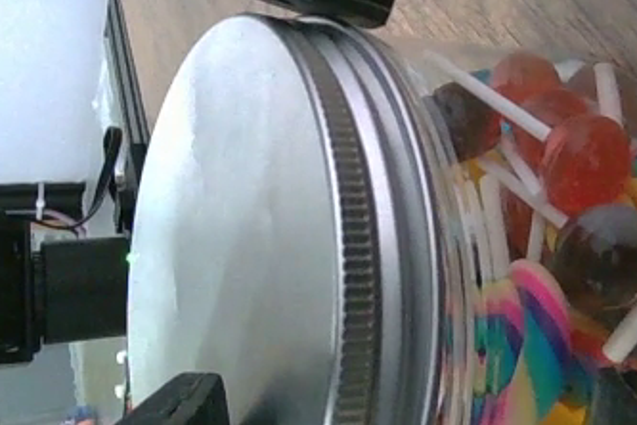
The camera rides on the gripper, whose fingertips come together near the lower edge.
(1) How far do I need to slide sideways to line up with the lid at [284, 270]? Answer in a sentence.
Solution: Compared with the fingertips, the lid at [284, 270] sits off to the side by 1.5 cm to the left.
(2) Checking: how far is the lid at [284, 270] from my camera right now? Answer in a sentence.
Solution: The camera is separated from the lid at [284, 270] by 8.7 cm.
